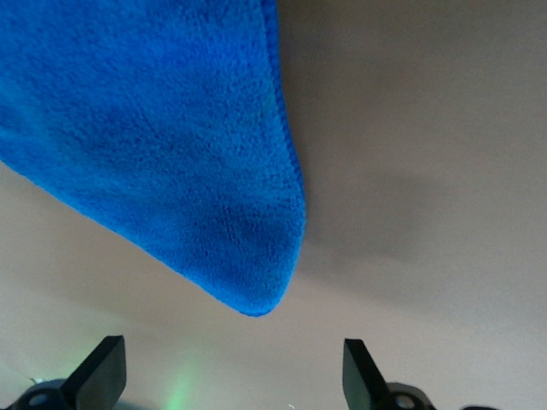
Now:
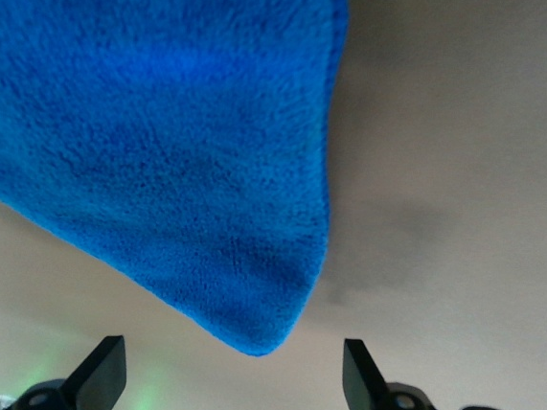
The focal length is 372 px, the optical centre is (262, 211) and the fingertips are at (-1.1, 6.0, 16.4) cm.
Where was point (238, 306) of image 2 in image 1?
[235, 269]
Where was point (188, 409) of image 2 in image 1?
[216, 389]
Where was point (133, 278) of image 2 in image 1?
[145, 249]
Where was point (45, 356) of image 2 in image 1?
[90, 340]
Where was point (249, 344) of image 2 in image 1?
[247, 304]
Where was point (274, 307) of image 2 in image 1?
[265, 267]
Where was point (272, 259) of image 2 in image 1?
[260, 224]
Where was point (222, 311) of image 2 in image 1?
[222, 275]
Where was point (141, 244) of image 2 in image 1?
[148, 216]
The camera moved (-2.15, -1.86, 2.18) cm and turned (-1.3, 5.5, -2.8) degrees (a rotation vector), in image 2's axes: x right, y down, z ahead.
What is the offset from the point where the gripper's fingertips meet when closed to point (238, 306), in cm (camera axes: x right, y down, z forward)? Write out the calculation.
In image 1: (235, 269)
Lens distortion: small
Corrected for the turn = (235, 269) rotated by (1.3, -5.5, 2.8) degrees = (196, 259)
Shift in y = 259 - 306 = -47 px
Pixels from centre = 259 - 211 = 48 px
Depth = (focal length × move down - pixels from centre × move ahead) / shift = (372 × (-1.86) - 48 × 2.18) / (-47) = (-691.92 - 104.64) / (-47) = -796.56 / (-47) = 16.9 cm
Right of the camera = (x - centre x) × depth / focal length = (238 - 262) × 16.9 / 372 = -1.1 cm
Down from the camera = (y - centre y) × depth / focal length = (306 - 211) × 16.9 / 372 = 4.3 cm
Offset = (right, down, depth) - fingertips = (-1.1, 4.3, 16.9) - (-1.1, 6.0, 16.4) = (0.0, -1.7, 0.5) cm
Would the fingertips close on that exact spot? maybe
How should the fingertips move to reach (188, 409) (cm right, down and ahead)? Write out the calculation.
In image 1: (216, 389)
Lens distortion: small
Corrected for the turn = (216, 389) rotated by (1.3, -5.5, 2.8) degrees = (171, 378)
Shift in y = 378 - 409 = -31 px
Pixels from centre = 378 - 211 = 167 px
Depth = (focal length × move down - pixels from centre × move ahead) / shift = (372 × (-1.86) - 167 × 2.18) / (-31) = (-691.92 - 364.06) / (-31) = -1055.98 / (-31) = 34.1 cm
Right of the camera ≈ -6.9 cm
Down from the camera ≈ 18.3 cm
Offset = (right, down, depth) - fingertips = (-6.9, 18.3, 34.1) - (-1.1, 6.0, 16.4) = (-5.8, 12.3, 17.7) cm
Would the fingertips close on that exact spot? no
